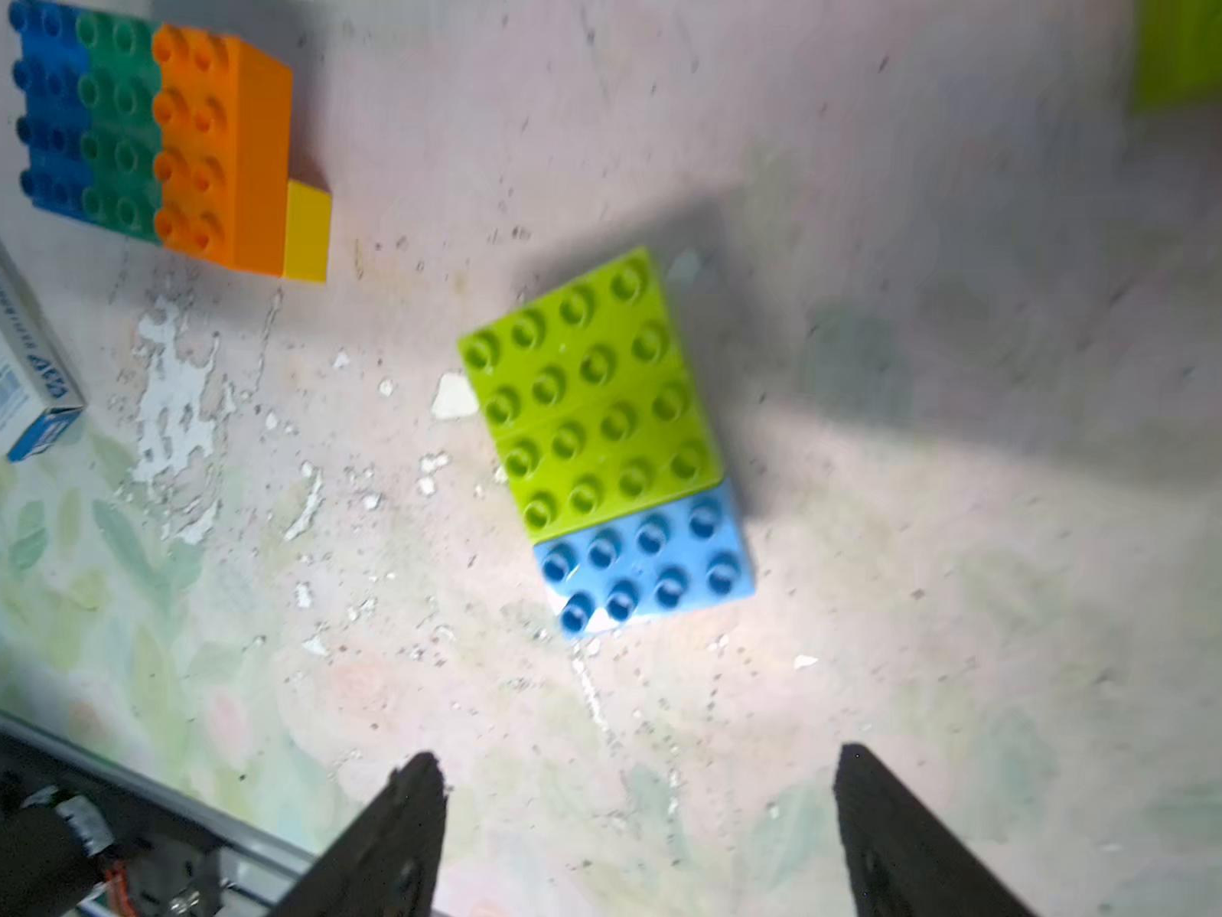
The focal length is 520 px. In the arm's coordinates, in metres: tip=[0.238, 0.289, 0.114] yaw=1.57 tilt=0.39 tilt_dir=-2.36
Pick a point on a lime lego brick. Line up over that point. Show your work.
Lime lego brick: at (576, 368)
Where the gripper would land: (689, 616)
Offset right in the picture ≈ -0.034 m
Offset up in the picture ≈ 0.068 m
Picture right, in the arm's axes = (cos(yaw), sin(yaw)) = (cos(1.57), sin(1.57)) = (0.001, 1.000)
Picture up, in the arm's axes = (-sin(yaw), cos(yaw)) = (-1.000, 0.001)
Move = offset right × picture right + offset up × picture up = -0.034 × (0.001, 1.000) + 0.068 × (-1.000, 0.001) = (-0.068, -0.034) m
Goal = tip + move = (0.238, 0.289) + (-0.068, -0.034) = (0.170, 0.255) m
Distance to move = √((-0.068)² + (-0.034)²) = 0.076 m
Lined up before moving (within 0.02 m)? 0.076 ≥ 0.02, so no
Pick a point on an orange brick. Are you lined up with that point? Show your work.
Orange brick: at (224, 100)
Where the gripper would land: (689, 616)
Offset right in the picture ≈ -0.152 m
Offset up in the picture ≈ 0.146 m
Picture right, in the arm's axes = (cos(yaw), sin(yaw)) = (cos(1.57), sin(1.57)) = (0.001, 1.000)
Picture up, in the arm's axes = (-sin(yaw), cos(yaw)) = (-1.000, 0.001)
Move = offset right × picture right + offset up × picture up = -0.152 × (0.001, 1.000) + 0.146 × (-1.000, 0.001) = (-0.146, -0.152) m
Goal = tip + move = (0.238, 0.289) + (-0.146, -0.152) = (0.092, 0.137) m
Distance to move = √((-0.146)² + (-0.152)²) = 0.211 m
Lined up (within 0.02 m)? 0.211 ≥ 0.02, so no
